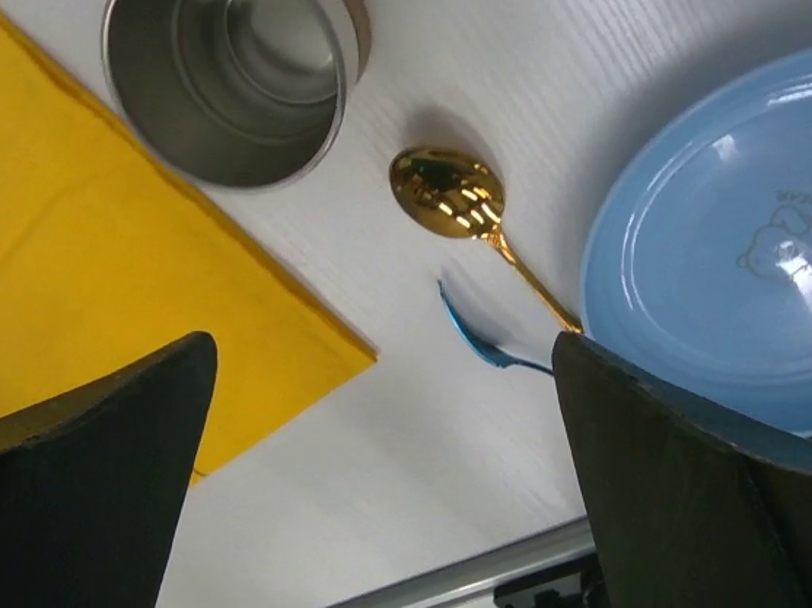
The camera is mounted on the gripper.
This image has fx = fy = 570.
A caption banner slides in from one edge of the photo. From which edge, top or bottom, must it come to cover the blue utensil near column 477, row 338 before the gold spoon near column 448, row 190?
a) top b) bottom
b) bottom

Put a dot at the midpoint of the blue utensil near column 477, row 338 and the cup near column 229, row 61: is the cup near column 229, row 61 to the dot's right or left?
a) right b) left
b) left

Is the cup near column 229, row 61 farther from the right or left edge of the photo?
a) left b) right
b) right

